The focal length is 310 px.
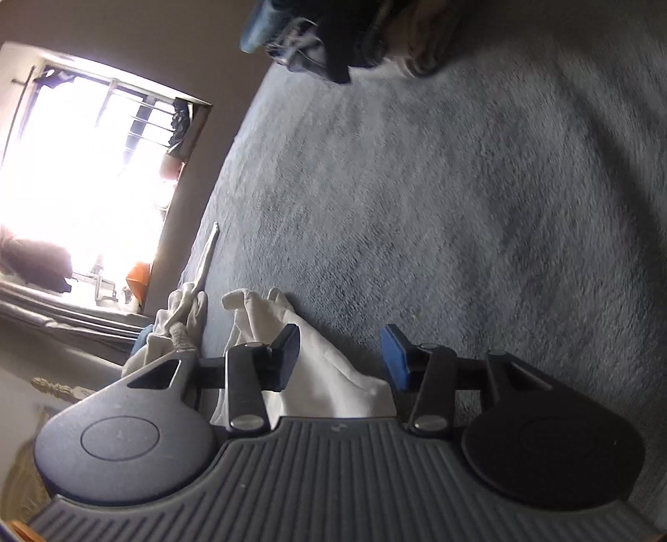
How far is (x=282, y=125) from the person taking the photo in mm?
564

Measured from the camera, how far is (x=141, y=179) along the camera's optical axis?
2.140 metres

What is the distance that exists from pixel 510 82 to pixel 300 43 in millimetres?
186

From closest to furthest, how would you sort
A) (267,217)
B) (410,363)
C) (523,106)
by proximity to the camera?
1. (410,363)
2. (523,106)
3. (267,217)

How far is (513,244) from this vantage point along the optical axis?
0.486 ft

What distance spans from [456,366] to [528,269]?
0.286 feet

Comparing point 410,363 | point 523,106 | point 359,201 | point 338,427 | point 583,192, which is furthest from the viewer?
point 359,201

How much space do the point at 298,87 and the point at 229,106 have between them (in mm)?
1272

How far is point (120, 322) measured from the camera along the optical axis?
1675mm

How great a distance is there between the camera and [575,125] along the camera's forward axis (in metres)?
0.124

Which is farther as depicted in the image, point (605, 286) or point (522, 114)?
point (522, 114)

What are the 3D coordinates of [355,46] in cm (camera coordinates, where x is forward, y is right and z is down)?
(21.0, 1.4, -17.4)

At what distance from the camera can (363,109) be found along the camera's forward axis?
31.7cm

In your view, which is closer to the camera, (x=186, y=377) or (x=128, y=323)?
(x=186, y=377)

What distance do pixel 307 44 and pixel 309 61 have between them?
0.67 inches

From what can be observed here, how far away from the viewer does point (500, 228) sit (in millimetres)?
157

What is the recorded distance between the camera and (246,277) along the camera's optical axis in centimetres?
47.3

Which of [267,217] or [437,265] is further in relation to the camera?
[267,217]

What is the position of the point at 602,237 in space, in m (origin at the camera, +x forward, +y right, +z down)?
(0.106, 0.124, -0.011)

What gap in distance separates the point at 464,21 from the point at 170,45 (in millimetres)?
1799

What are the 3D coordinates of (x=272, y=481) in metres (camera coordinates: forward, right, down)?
(0.042, -0.011, 0.037)

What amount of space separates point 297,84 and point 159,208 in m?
2.222

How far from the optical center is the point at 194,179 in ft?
5.518
